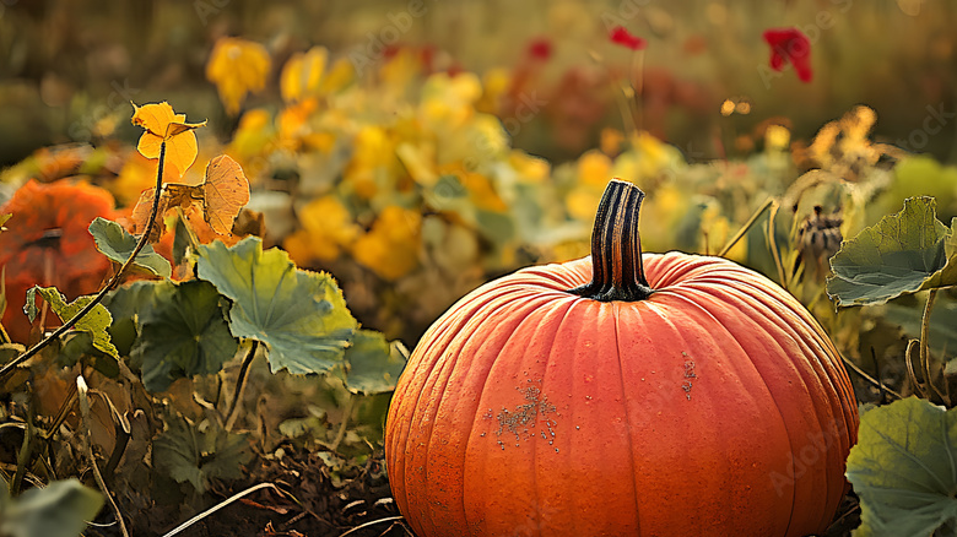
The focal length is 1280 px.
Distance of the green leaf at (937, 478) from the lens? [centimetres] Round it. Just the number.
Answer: 78
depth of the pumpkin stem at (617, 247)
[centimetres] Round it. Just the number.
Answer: 94
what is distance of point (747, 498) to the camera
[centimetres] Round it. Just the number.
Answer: 88
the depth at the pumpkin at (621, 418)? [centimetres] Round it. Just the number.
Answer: 87
